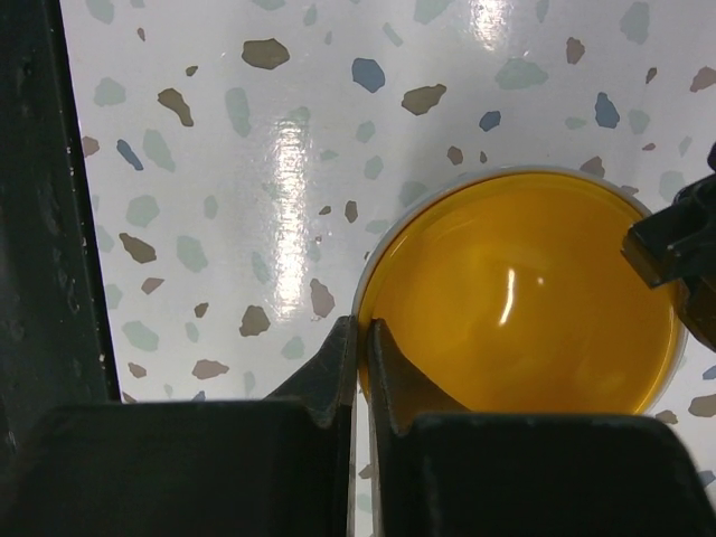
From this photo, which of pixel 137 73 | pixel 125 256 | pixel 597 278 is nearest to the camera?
pixel 597 278

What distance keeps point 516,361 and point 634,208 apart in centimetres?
7.6

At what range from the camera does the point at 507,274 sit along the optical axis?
7.37 inches

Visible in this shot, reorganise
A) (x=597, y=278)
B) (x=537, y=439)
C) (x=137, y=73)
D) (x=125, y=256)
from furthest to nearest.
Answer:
1. (x=125, y=256)
2. (x=137, y=73)
3. (x=597, y=278)
4. (x=537, y=439)

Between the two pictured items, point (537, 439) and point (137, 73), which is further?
point (137, 73)

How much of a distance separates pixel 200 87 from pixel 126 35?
0.04 metres

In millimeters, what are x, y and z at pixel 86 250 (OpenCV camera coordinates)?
(-143, -13, 222)

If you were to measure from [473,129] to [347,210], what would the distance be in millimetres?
68

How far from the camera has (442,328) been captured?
187 mm

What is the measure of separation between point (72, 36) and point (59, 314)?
0.14m

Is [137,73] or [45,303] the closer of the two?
[137,73]

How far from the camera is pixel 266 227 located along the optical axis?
0.21 meters

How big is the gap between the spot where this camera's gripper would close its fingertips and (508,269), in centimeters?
7.5

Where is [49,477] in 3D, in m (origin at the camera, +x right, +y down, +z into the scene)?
(-0.022, 0.014, 0.030)

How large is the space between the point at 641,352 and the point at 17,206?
0.29 metres

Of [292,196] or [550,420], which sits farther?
[292,196]

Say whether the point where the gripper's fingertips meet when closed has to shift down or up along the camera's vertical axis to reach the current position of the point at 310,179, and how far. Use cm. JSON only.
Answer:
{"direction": "up", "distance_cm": 6.2}

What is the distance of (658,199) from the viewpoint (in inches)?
7.79

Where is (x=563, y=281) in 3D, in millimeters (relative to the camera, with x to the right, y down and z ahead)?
(81, 2, 181)

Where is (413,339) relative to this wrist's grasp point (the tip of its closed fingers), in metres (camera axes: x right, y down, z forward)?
(0.021, 0.008, 0.032)

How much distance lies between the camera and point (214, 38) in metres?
0.19

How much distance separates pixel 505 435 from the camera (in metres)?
0.03

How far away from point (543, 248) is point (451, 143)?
61 mm

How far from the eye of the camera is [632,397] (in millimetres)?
160

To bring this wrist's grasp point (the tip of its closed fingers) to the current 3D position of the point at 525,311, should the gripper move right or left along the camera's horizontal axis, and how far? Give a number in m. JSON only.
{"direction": "right", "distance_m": 0.069}

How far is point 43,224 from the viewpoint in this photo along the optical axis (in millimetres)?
217

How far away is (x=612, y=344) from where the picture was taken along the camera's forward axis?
0.558 ft
